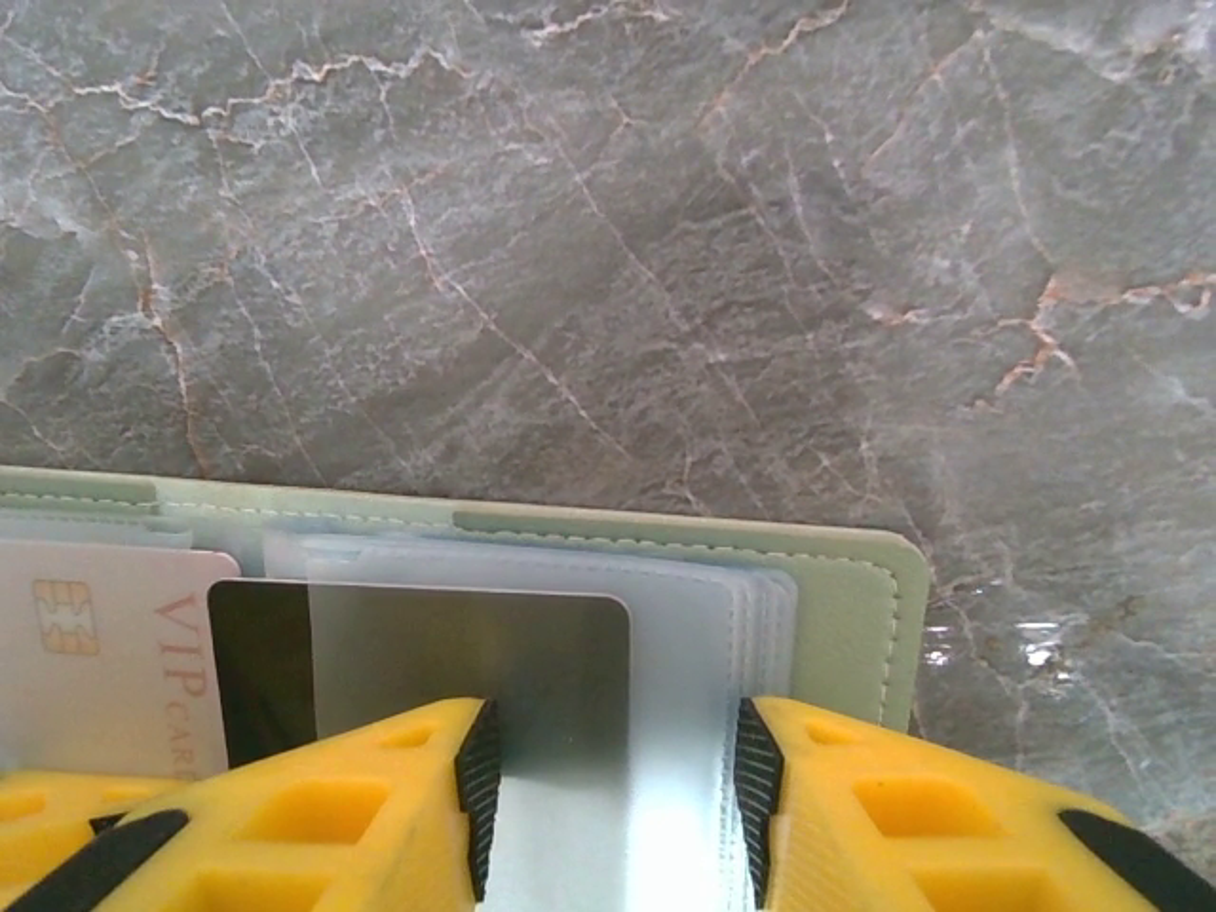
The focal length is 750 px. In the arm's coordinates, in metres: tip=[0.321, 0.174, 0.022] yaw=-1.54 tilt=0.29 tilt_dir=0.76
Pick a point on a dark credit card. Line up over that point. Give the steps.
Dark credit card: at (477, 665)
Where the gripper would land: (623, 714)
Gap right in the picture ≈ -0.019 m
Gap up in the picture ≈ 0.007 m
Picture right, in the arm's axes = (cos(yaw), sin(yaw)) = (cos(-1.54), sin(-1.54)) = (0.031, -1.000)
Picture up, in the arm's axes = (-sin(yaw), cos(yaw)) = (1.000, 0.031)
Move = gap right * picture right + gap up * picture up = -0.019 * (0.031, -1.000) + 0.007 * (1.000, 0.031) = (0.006, 0.019) m
New position = tip + move = (0.321, 0.174) + (0.006, 0.019) = (0.327, 0.193) m
Length of the move = sqrt(0.006^2 + 0.019^2) = 0.01992 m
Lined up already (within 0.02 m)? 0.01992 < 0.02, so yes
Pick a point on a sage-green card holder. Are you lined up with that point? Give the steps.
Sage-green card holder: at (846, 608)
Where the gripper would land: (623, 714)
Gap right in the picture ≈ 0.027 m
Gap up in the picture ≈ 0.015 m
Picture right, in the arm's axes = (cos(yaw), sin(yaw)) = (cos(-1.54), sin(-1.54)) = (0.031, -1.000)
Picture up, in the arm's axes = (-sin(yaw), cos(yaw)) = (1.000, 0.031)
Move = gap right * picture right + gap up * picture up = 0.027 * (0.031, -1.000) + 0.015 * (1.000, 0.031) = (0.016, -0.027) m
New position = tip + move = (0.321, 0.174) + (0.016, -0.027) = (0.337, 0.147) m
Length of the move = sqrt(0.016^2 + (-0.027)^2) = 0.031 m
Lined up (within 0.02 m)? 0.031 >= 0.02, so no
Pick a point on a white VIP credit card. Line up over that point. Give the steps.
White VIP credit card: at (114, 665)
Where the gripper would land: (623, 714)
Gap right in the picture ≈ -0.073 m
Gap up in the picture ≈ 0.001 m
Picture right, in the arm's axes = (cos(yaw), sin(yaw)) = (cos(-1.54), sin(-1.54)) = (0.031, -1.000)
Picture up, in the arm's axes = (-sin(yaw), cos(yaw)) = (1.000, 0.031)
Move = gap right * picture right + gap up * picture up = -0.073 * (0.031, -1.000) + 0.001 * (1.000, 0.031) = (-0.001, 0.073) m
New position = tip + move = (0.321, 0.174) + (-0.001, 0.073) = (0.320, 0.247) m
Length of the move = sqrt((-0.001)^2 + 0.073^2) = 0.073 m
Lined up already (within 0.02 m)? 0.073 >= 0.02, so no
